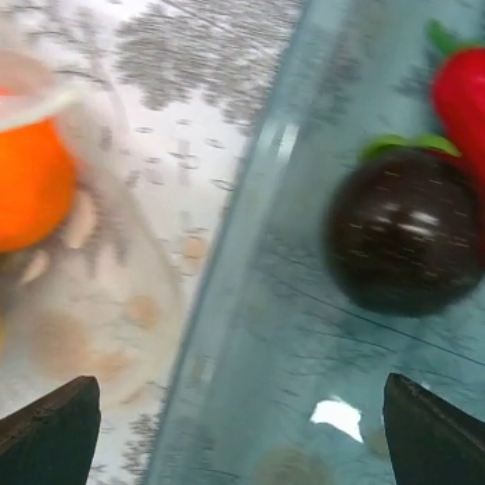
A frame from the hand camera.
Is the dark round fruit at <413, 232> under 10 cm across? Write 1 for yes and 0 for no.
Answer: 1
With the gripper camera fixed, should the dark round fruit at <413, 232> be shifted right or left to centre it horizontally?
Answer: left
